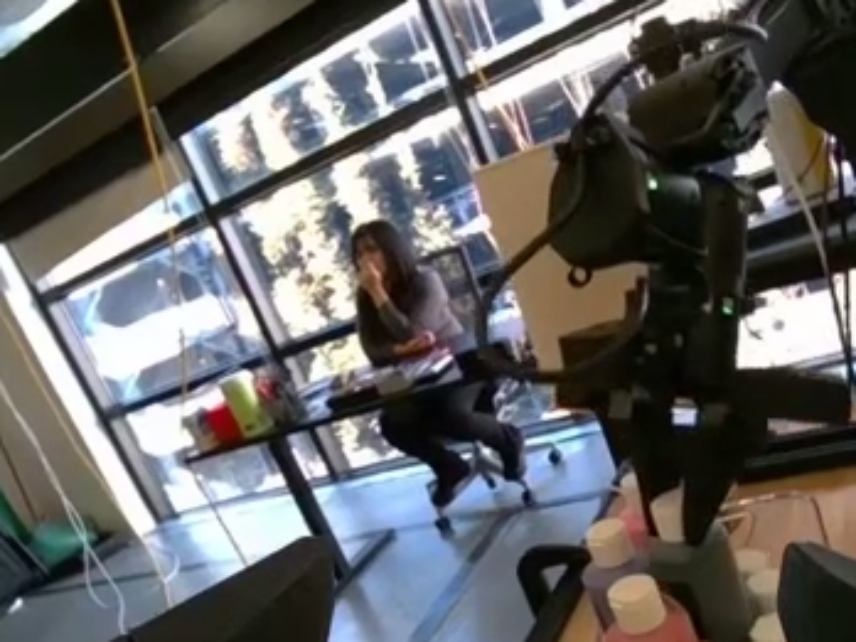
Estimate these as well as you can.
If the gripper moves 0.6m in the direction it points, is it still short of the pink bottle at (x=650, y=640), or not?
no
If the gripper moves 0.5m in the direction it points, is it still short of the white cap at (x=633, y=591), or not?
no
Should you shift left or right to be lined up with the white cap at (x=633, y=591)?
right
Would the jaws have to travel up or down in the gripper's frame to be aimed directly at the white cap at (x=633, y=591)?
down
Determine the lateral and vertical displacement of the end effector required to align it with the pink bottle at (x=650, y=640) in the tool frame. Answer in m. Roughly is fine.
right: 0.08, down: 0.20
